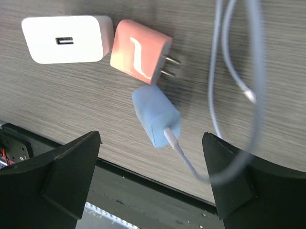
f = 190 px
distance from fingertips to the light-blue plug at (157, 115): 0.7 in
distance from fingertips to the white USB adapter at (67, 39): 3.7 in
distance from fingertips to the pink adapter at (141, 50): 2.7 in
